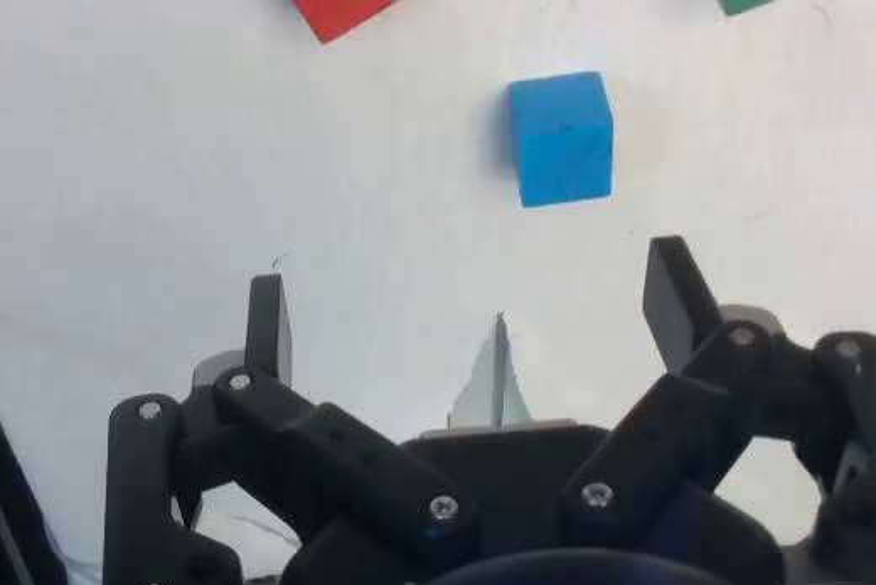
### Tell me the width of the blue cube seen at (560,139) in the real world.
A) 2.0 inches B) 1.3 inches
A

